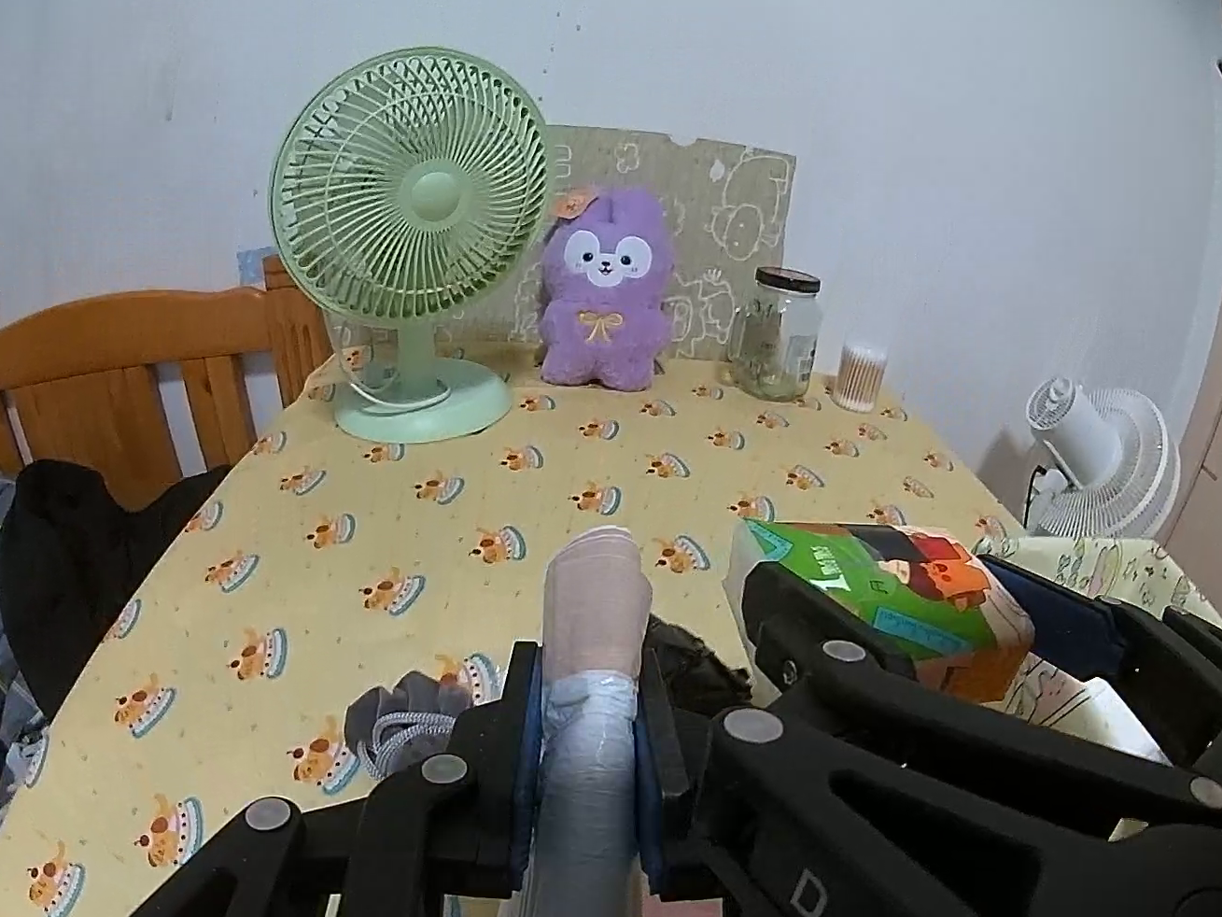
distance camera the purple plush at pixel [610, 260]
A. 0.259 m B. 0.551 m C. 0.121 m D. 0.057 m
B
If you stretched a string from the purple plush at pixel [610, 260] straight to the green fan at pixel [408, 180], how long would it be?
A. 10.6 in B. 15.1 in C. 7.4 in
A
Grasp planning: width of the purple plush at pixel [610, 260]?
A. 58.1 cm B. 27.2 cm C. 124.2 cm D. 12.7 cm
D
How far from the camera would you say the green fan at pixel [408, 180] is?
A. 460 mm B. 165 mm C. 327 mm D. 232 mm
C
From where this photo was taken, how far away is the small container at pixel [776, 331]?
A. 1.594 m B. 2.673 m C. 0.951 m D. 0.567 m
D
